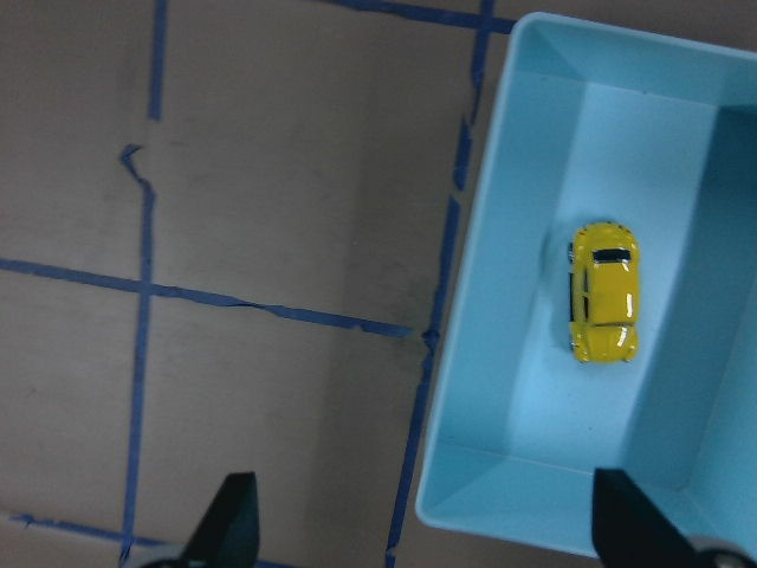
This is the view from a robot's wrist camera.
the yellow beetle car at (603, 251) sideways correction ... right by 14.3 centimeters
Wrist camera up/down from the gripper's centerline toward the yellow beetle car at (603, 251) ... up
